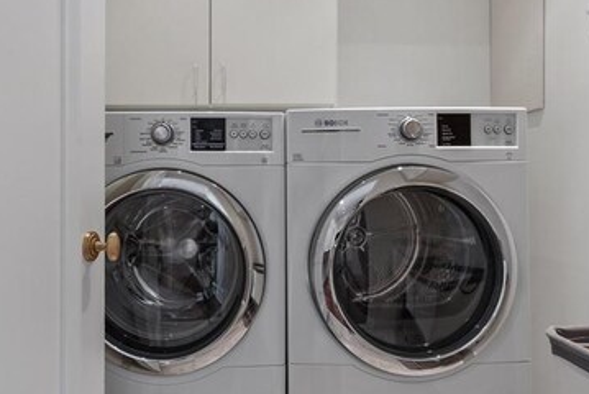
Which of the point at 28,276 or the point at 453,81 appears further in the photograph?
the point at 453,81

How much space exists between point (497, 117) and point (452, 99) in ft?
3.85

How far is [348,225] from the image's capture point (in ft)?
5.19

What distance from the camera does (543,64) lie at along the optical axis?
7.60ft

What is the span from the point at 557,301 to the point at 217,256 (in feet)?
4.36

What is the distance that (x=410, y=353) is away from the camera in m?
1.57

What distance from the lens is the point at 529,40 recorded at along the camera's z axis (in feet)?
7.90

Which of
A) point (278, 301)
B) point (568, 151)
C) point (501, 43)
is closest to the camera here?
point (278, 301)

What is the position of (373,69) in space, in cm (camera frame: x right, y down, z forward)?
(36, -58, 277)

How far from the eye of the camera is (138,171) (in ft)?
5.09

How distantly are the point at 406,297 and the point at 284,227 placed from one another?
38cm

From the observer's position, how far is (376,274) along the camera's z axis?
161 cm

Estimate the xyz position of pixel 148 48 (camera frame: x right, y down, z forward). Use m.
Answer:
(-0.57, -0.57, 2.27)

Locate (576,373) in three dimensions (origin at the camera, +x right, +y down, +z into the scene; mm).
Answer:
(536, 338, 1137)

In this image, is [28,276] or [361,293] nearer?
[28,276]

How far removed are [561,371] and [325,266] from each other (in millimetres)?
593

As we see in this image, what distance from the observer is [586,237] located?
2003 millimetres

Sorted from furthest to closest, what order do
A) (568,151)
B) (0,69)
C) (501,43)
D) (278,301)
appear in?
1. (501,43)
2. (568,151)
3. (278,301)
4. (0,69)

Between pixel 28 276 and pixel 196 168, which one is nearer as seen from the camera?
pixel 28 276

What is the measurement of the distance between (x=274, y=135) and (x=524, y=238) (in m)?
0.72

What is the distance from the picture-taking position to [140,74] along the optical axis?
7.44ft

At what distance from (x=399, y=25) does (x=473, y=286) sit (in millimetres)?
1548

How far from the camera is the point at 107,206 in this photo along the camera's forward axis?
152cm
